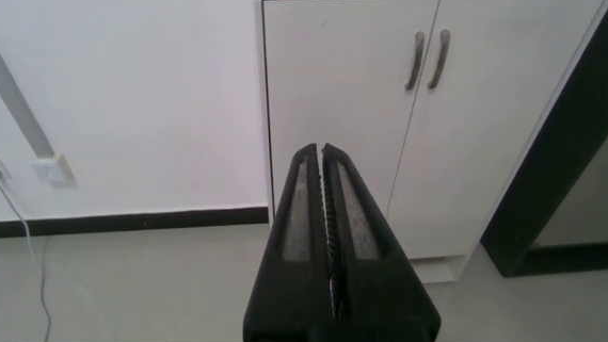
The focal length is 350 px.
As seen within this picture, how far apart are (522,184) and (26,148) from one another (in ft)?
3.857

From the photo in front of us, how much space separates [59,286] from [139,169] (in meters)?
0.370

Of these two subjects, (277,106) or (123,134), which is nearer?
(277,106)

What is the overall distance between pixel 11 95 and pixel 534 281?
1328 mm

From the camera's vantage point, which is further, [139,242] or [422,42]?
[139,242]

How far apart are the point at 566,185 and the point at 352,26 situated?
56.8 centimetres

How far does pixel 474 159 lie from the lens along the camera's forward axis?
0.640 m

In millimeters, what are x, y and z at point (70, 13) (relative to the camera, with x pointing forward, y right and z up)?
(632, -438, 297)

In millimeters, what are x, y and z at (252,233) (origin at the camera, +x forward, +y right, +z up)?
(1015, -153, -183)

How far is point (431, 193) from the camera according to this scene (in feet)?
2.266

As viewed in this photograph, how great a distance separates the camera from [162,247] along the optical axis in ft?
3.178

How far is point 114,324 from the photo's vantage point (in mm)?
818

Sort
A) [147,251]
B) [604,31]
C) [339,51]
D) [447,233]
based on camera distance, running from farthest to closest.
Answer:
[147,251] → [447,233] → [604,31] → [339,51]

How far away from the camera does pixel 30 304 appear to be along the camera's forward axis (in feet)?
2.778

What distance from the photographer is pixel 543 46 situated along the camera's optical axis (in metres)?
0.508

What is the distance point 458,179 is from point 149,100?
665mm

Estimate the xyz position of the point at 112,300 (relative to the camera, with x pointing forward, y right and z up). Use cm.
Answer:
(85.8, -48.3, -32.7)

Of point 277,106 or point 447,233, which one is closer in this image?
point 277,106

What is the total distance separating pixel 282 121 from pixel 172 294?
604 mm

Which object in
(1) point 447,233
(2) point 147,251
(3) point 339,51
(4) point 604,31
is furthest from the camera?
(2) point 147,251

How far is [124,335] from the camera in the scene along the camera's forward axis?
799 millimetres

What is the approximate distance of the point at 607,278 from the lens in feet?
3.167

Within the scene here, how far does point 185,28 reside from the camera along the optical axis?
0.676m
